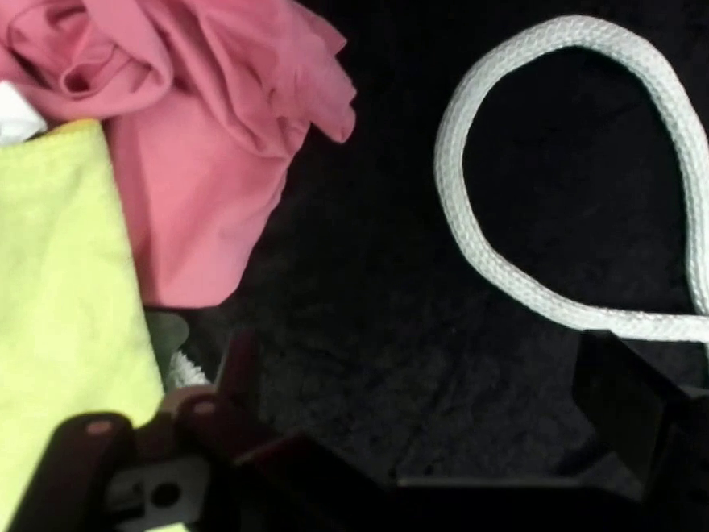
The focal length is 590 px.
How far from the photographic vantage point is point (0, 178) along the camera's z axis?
7.65 inches

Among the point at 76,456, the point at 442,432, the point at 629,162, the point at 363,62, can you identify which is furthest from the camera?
the point at 442,432

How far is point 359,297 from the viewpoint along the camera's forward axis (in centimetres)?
31.5

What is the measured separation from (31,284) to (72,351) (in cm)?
3.5

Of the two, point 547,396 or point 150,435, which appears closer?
point 150,435

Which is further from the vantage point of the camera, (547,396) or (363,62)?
(547,396)

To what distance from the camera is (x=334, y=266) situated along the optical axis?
1.014ft

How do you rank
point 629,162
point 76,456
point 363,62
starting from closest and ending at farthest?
point 76,456, point 363,62, point 629,162

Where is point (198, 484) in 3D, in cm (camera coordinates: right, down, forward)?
(-3.0, 4.2, 11.2)

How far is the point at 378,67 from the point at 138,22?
118 mm

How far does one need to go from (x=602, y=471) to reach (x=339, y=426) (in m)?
0.158

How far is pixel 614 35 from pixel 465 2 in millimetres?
73

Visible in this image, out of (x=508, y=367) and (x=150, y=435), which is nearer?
(x=150, y=435)

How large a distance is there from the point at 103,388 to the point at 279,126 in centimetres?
13.5

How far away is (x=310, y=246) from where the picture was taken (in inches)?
11.99

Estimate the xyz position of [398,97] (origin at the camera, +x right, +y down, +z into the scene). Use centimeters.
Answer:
(2.1, -8.2, 29.0)

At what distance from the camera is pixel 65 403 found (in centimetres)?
23.6

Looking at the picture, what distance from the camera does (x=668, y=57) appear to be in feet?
0.989

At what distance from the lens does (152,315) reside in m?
0.289

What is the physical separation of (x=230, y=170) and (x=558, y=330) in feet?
0.647

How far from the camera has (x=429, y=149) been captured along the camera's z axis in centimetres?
29.9

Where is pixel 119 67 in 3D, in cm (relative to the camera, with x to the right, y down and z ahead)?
(-8.7, -7.3, 21.2)

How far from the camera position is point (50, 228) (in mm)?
214
